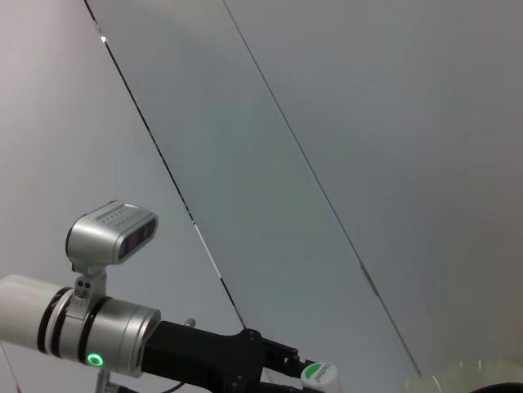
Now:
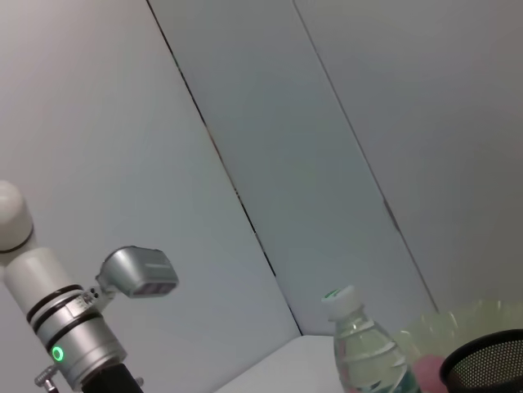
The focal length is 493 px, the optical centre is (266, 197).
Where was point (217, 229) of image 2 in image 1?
[195, 302]
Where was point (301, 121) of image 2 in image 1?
[276, 191]
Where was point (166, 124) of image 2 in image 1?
[143, 199]
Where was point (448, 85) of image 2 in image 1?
[412, 153]
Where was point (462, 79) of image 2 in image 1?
[425, 147]
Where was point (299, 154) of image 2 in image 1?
[275, 223]
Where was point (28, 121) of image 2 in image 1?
[4, 200]
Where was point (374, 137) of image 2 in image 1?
[347, 203]
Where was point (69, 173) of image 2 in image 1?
[43, 250]
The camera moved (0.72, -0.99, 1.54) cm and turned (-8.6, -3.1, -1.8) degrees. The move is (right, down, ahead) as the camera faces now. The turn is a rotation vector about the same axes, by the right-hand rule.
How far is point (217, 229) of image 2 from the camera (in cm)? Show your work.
Match in image 1: (195, 302)
Lens distortion: small
Corrected for the turn = (195, 302) rotated by (8.6, 3.1, 1.8) degrees = (221, 224)
Parallax in y = 224 − 229 = -5 px, too small to triangulate
Estimated depth ≈ 98.3 cm
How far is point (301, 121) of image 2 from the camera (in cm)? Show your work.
Match in image 1: (276, 191)
Lens distortion: small
Corrected for the turn = (276, 191) rotated by (8.6, 3.1, 1.8) degrees = (304, 117)
Parallax in y = 117 − 121 = -4 px, too small to triangulate
Estimated depth ≈ 75.8 cm
